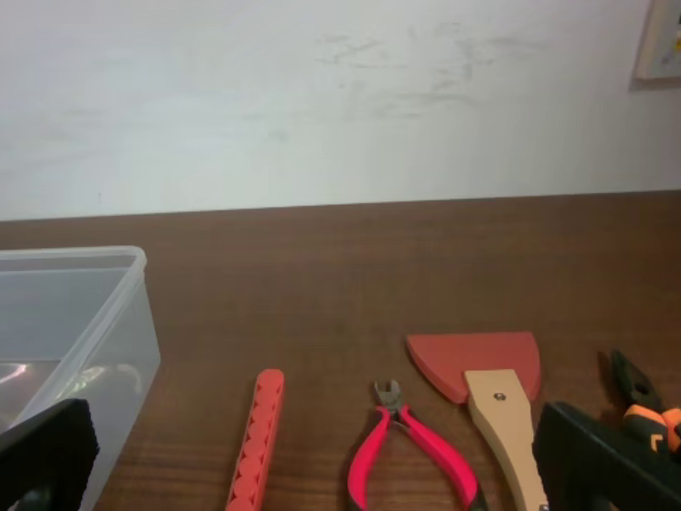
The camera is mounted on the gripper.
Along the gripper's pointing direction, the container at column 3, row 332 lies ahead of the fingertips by 24.3 cm.
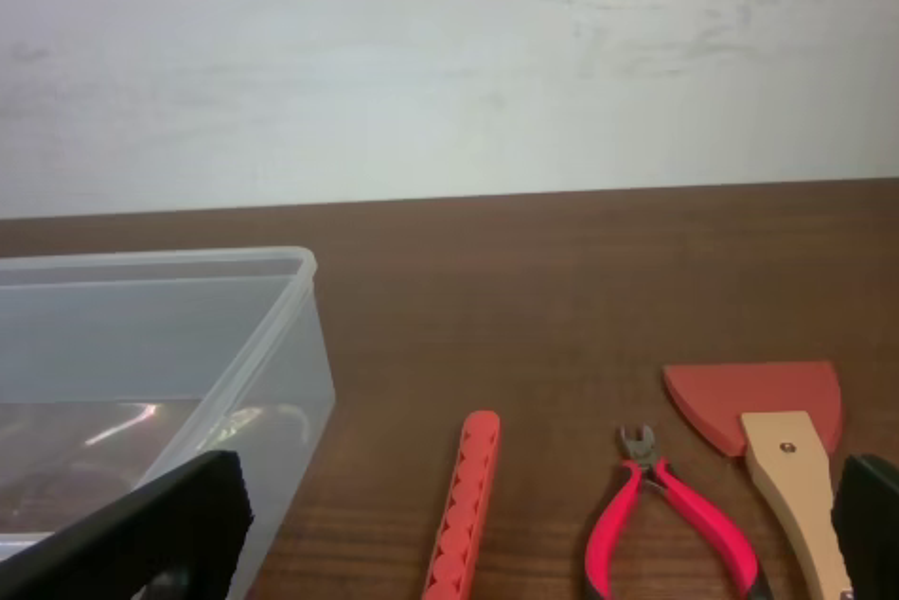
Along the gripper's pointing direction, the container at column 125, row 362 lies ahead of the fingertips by 24.3 cm.
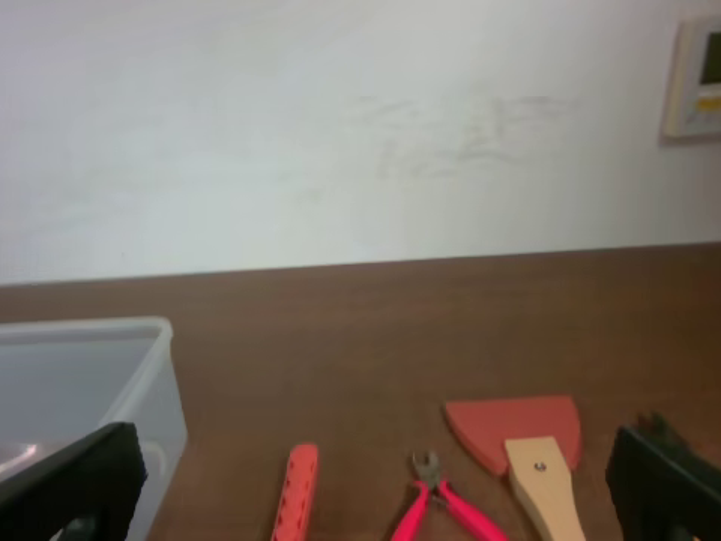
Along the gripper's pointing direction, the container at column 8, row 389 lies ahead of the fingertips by 21.9 cm.
